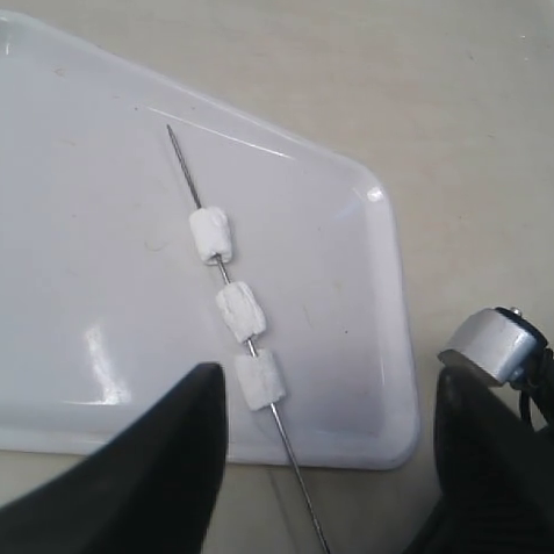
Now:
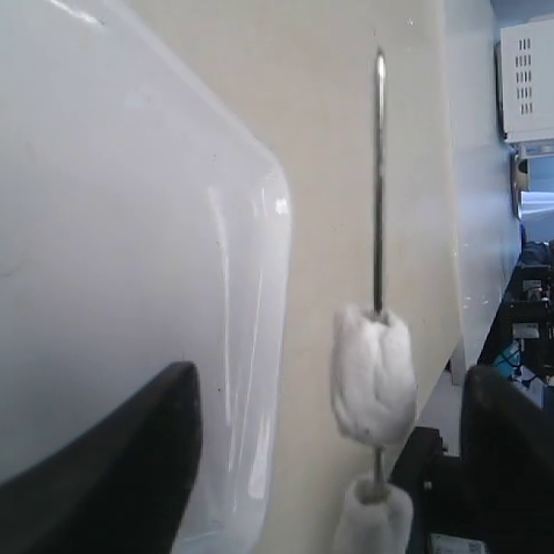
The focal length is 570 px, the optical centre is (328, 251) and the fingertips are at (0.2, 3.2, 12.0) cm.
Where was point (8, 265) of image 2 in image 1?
[159, 243]
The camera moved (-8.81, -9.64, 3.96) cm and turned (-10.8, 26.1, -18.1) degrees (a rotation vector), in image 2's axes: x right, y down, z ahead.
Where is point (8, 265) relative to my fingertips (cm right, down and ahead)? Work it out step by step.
In image 1: (159, 243)
Lens distortion: small
Corrected for the turn = (159, 243) rotated by (10.8, -26.1, 18.1) degrees = (-169, -7)
Shift in y = -7 − 265 = -272 px
Pixels from centre = -7 − 251 = -258 px
Depth = (focal length × move down − pixels from centre × move ahead) / shift = (570 × (-9.64) − (-258) × 3.96) / (-272) = (-5494.8 − (-1021.68)) / (-272) = -4473.12 / (-272) = 16.4 cm
Right of the camera = (x − centre x) × depth / focal length = (8 − 328) × 16.4 / 570 = -9.2 cm
Down from the camera = (y − centre y) × depth / focal length = (265 − 251) × 16.4 / 570 = 0.4 cm
From the fingertips = (right, down, depth) − fingertips = (-9.2, 0.4, 16.4) − (0.2, 3.2, 12.0) = (-9.4, -2.8, 4.4) cm
Between the fingers? no
